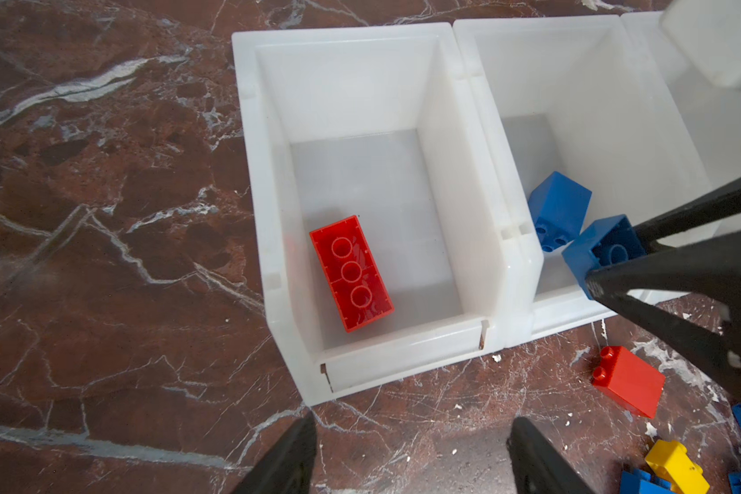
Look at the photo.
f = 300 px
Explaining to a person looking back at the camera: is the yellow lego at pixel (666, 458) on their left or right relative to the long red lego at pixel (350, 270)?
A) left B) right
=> A
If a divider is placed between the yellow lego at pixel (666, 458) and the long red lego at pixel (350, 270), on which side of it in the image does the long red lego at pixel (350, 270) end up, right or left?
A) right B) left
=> B
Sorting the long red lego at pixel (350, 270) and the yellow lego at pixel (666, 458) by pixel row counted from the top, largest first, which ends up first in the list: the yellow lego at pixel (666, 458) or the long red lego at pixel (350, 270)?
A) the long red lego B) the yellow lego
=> B
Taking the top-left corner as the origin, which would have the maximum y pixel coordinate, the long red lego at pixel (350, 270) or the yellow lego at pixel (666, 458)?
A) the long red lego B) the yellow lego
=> B
